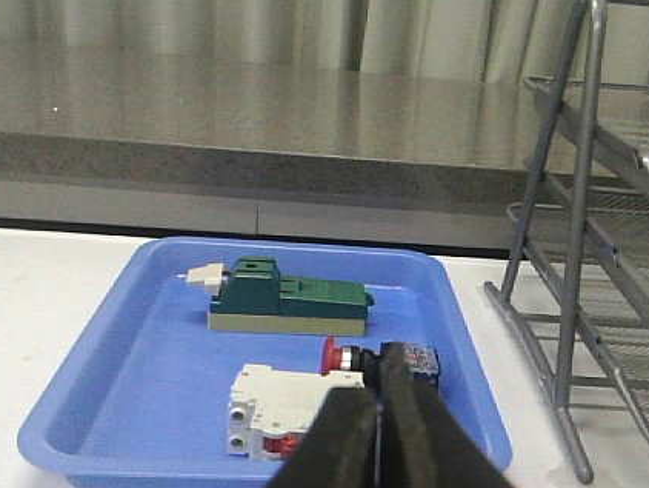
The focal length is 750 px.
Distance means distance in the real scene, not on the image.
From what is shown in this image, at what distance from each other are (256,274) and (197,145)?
211 mm

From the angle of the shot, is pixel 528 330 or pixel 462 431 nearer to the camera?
pixel 462 431

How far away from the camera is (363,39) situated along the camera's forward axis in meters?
1.287

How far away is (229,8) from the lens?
1.286 m

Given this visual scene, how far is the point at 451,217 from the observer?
74.9 centimetres

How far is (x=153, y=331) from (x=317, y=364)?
12.7 cm

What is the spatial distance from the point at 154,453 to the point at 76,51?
951 mm

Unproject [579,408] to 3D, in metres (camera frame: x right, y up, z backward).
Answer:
(0.175, -0.113, -0.507)

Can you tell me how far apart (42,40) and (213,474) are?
112.8 centimetres

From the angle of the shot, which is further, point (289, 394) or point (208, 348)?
point (208, 348)

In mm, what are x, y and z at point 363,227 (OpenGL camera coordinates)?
(40, 17, -758)

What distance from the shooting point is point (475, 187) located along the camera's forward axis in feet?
2.406

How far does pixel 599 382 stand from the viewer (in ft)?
1.702

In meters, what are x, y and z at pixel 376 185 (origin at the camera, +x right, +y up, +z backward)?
(0.051, 0.057, -0.737)

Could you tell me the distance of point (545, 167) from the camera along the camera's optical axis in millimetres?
561

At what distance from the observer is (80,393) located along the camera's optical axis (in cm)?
45.4

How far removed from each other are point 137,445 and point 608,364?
0.274m

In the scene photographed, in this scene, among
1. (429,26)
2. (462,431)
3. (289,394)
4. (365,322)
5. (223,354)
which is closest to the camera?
(462,431)

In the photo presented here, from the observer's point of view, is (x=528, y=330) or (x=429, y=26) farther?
(x=429, y=26)

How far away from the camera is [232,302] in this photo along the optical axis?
569 mm

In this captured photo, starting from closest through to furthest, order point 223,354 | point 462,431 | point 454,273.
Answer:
point 462,431 → point 223,354 → point 454,273

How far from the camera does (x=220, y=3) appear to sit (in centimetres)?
129.3

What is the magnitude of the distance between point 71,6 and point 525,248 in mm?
960
